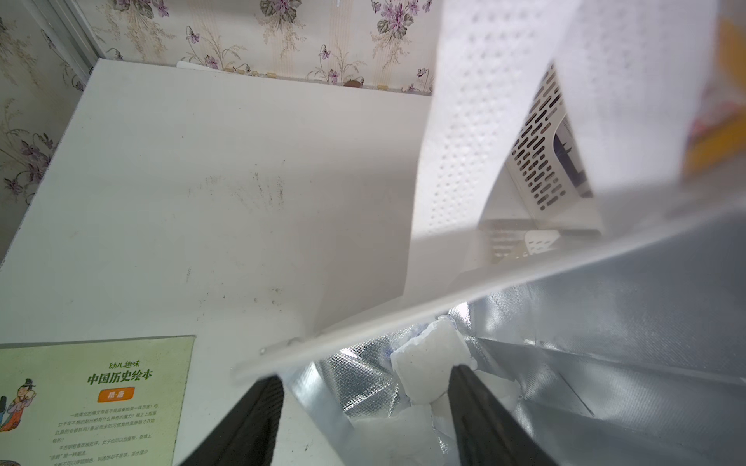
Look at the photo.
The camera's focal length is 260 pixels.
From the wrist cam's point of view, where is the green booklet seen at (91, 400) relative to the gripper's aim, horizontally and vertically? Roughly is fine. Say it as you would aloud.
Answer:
left: twenty-seven centimetres, down: seventeen centimetres
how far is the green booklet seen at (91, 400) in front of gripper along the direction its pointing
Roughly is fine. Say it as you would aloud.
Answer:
ten centimetres
